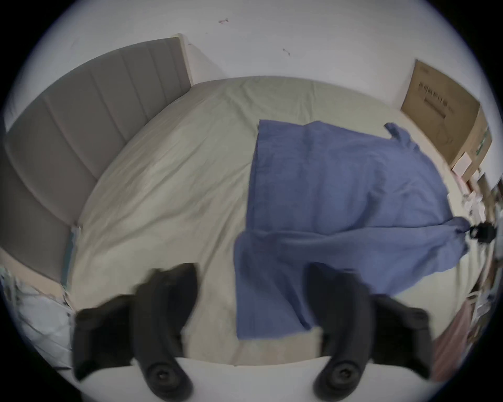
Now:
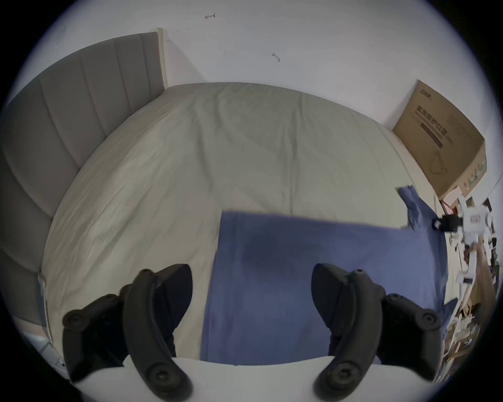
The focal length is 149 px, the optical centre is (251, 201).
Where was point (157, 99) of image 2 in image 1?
[188, 92]
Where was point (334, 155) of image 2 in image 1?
[342, 119]
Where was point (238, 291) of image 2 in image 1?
[284, 184]
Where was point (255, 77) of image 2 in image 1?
[270, 70]
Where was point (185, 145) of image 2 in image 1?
[229, 114]
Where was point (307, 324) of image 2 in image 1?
[340, 212]
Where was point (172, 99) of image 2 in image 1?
[204, 91]
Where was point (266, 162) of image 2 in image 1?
[291, 120]
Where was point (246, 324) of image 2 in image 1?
[293, 207]
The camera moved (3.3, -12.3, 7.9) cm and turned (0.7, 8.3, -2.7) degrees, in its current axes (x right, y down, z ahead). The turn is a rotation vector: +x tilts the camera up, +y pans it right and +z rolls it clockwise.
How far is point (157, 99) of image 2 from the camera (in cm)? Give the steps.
Match in image 1: (188, 92)
Lens distortion: too large to triangulate
Depth ≈ 46.3 cm
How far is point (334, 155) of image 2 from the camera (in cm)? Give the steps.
Match in image 1: (342, 119)
Lens distortion: too large to triangulate
Depth ≈ 30.9 cm
